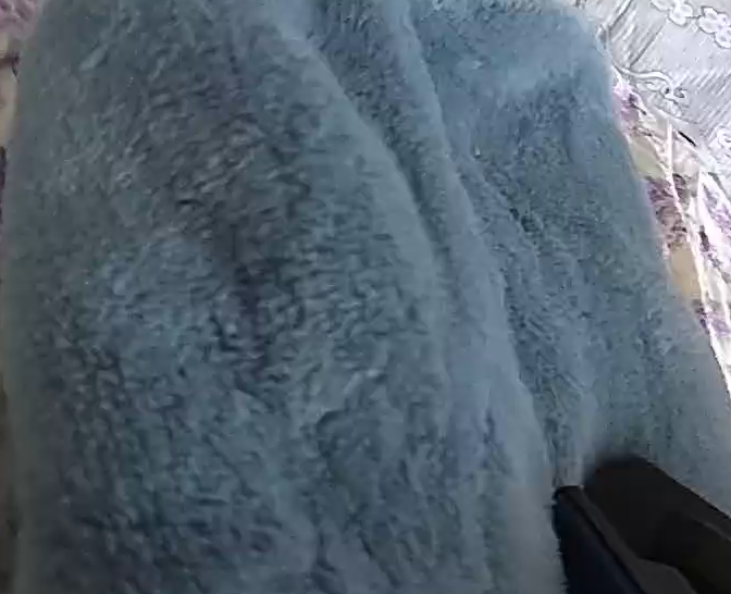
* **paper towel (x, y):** Not in view.
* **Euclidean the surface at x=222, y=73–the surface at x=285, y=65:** 8 millimetres.
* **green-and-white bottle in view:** Nope.
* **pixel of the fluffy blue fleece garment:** x=298, y=425
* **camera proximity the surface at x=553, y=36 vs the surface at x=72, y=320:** The surface at x=72, y=320.
